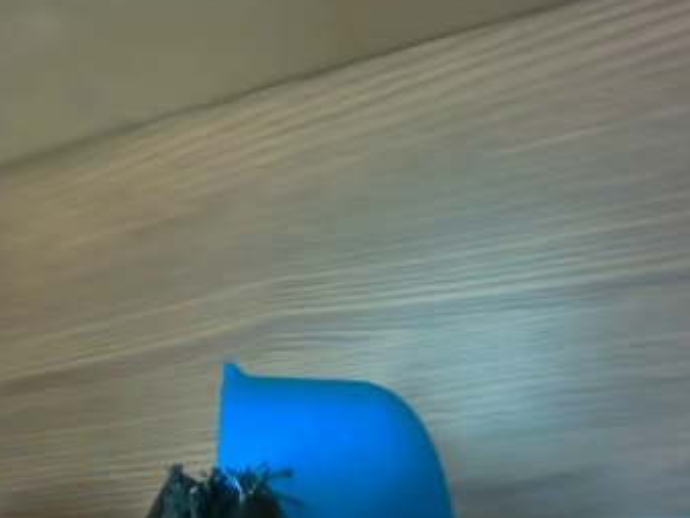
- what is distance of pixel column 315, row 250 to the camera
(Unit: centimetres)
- 39.0 cm
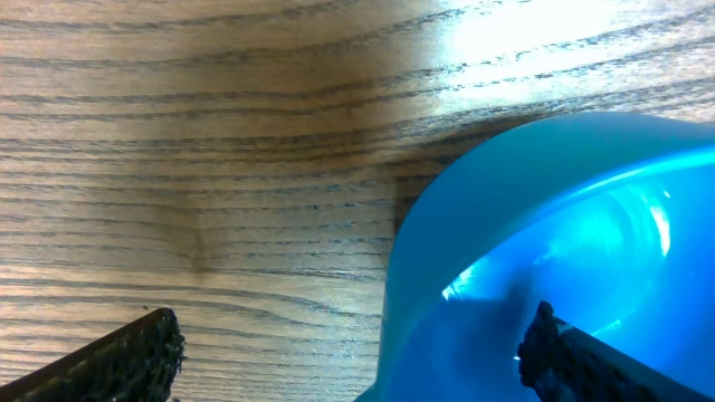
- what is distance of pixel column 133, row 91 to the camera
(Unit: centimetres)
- 9.2 cm
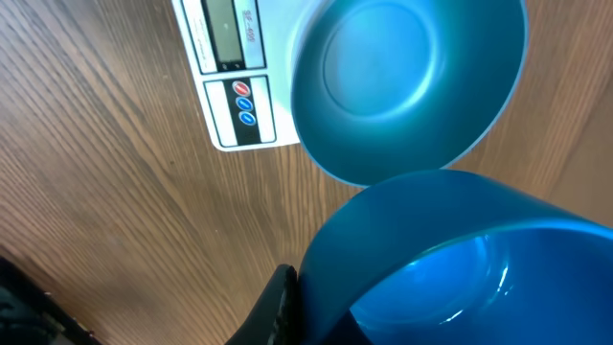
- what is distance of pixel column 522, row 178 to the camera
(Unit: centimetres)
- 46.1 cm
